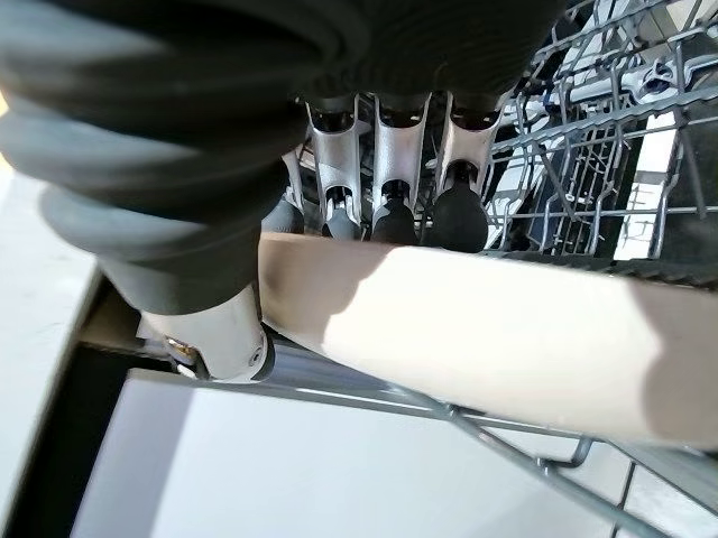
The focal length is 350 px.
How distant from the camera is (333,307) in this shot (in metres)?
0.093

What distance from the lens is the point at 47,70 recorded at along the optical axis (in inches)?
1.55

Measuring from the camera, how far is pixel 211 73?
4.4 cm

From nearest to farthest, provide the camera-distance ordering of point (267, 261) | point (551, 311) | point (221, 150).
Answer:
point (221, 150), point (551, 311), point (267, 261)

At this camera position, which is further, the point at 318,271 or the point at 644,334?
the point at 318,271

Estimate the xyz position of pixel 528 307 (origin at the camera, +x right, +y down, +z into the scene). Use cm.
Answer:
(3.8, 0.4, 7.3)

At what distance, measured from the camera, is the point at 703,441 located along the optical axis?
6.3cm

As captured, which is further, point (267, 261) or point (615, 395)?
point (267, 261)

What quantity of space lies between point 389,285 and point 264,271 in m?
0.040

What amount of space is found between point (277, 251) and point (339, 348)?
0.034m

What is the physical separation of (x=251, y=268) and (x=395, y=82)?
0.049 meters

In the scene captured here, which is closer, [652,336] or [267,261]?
[652,336]

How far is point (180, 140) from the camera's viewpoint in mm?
49

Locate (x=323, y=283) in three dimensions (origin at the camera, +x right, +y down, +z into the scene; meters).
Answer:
(-0.005, -0.001, 0.094)

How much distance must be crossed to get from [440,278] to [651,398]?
0.044m

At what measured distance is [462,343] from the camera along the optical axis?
0.249 feet

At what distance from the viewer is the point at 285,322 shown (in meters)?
0.102

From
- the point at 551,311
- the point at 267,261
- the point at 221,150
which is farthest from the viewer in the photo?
the point at 267,261

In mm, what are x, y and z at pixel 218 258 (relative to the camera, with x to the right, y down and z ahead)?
(-24, -5, 69)

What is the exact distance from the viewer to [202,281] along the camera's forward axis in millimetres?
73

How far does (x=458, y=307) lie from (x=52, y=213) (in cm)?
7.6

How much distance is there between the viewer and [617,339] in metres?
0.067

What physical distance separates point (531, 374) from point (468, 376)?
0.47 inches
